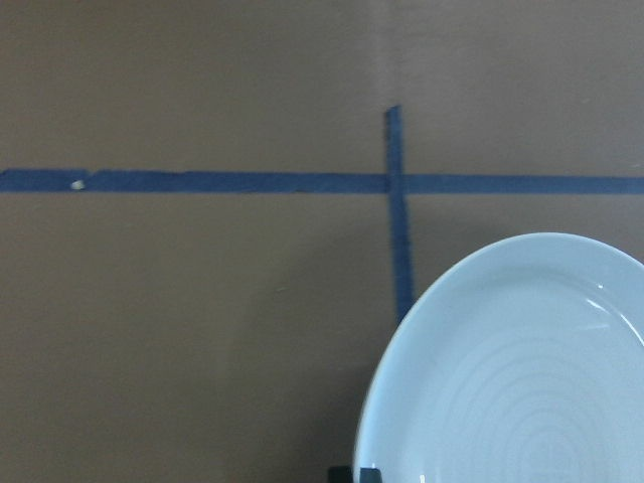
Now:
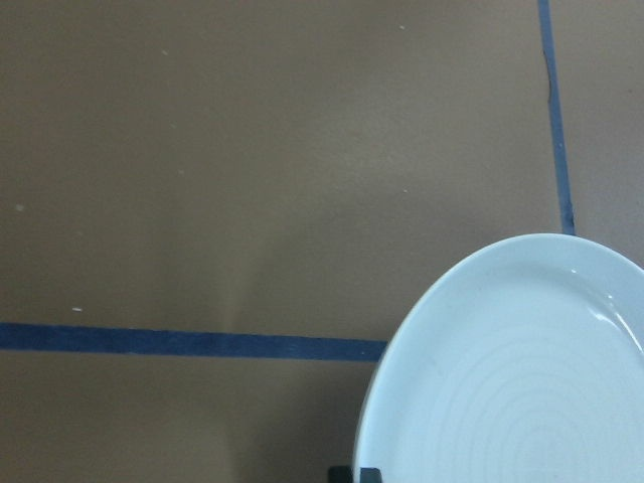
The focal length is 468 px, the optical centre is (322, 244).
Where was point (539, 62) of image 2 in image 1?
out of view
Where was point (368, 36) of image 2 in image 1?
out of view
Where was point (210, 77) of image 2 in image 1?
out of view
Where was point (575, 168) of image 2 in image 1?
out of view
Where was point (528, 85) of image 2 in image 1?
out of view
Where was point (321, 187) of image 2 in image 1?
out of view
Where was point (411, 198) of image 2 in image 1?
out of view
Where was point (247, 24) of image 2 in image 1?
out of view
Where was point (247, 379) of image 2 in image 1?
out of view
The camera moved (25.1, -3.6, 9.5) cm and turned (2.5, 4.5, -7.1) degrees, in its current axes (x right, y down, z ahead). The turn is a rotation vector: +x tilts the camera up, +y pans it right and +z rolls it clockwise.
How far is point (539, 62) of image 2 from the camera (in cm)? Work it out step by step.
Same point in image 1: out of view, so can't triangulate
Estimated depth: about 29.9 cm
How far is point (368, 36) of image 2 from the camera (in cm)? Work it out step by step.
Same point in image 1: out of view, so can't triangulate
Estimated depth: about 25.6 cm
